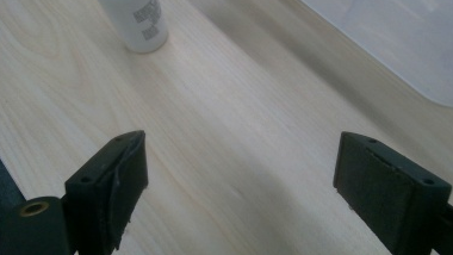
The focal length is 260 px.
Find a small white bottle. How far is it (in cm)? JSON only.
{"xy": [128, 0], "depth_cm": 12.9}
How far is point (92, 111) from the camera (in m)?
0.161
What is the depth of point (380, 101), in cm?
15.6
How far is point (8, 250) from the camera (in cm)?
4.8
